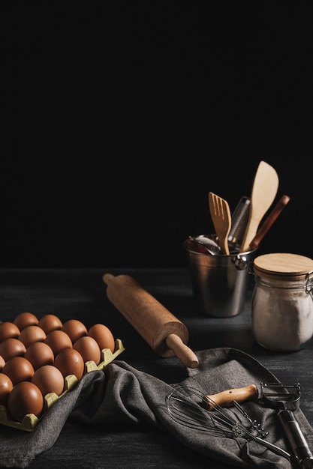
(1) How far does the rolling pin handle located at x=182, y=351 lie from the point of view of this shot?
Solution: 133.0 cm
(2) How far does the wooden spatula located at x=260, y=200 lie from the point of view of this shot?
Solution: 151.2 cm
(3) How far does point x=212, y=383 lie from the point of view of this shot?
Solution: 127.4 cm
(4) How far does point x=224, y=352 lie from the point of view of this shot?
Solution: 136.2 cm
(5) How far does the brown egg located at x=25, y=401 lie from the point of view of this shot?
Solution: 118.8 cm
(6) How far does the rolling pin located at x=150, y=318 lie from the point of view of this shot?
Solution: 141.6 cm
